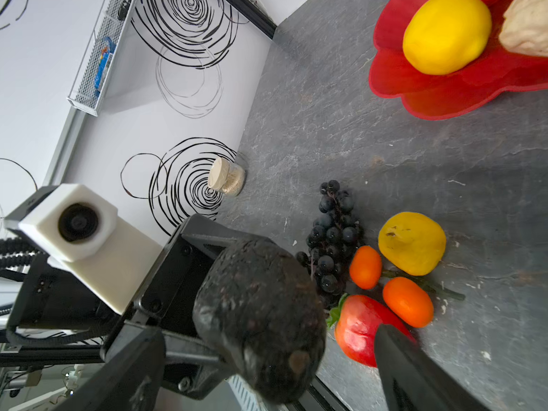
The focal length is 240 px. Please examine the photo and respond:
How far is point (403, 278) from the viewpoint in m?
0.23

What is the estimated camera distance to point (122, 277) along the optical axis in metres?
0.16

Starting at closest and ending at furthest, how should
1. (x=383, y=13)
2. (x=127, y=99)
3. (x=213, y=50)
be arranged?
(x=383, y=13)
(x=127, y=99)
(x=213, y=50)

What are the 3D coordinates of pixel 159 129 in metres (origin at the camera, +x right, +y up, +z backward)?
(-0.325, 0.200, -0.660)

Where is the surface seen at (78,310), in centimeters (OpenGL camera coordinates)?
(-15.7, -7.9, -18.9)

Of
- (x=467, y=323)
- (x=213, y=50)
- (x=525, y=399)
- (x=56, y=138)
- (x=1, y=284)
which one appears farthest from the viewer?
(x=213, y=50)

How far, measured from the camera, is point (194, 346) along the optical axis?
11.2 centimetres

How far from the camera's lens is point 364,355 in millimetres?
225

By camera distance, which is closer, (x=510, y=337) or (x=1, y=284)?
(x=510, y=337)

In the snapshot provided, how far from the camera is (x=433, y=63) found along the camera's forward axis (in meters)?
0.26

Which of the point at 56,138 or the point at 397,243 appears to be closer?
the point at 397,243

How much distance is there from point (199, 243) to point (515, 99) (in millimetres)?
304

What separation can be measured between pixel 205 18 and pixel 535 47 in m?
0.76

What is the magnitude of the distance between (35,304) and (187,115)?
61.9 centimetres

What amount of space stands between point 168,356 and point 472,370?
0.23 metres

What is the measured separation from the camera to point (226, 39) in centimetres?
73.1

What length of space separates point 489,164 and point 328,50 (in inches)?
14.93

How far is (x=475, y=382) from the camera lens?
0.638 feet

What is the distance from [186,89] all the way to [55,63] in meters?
0.29

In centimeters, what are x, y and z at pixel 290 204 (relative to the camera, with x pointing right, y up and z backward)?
(3.0, 0.2, -44.2)

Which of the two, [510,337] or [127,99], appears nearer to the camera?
[510,337]

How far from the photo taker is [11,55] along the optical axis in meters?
0.49

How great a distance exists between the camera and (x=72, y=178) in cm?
57.2
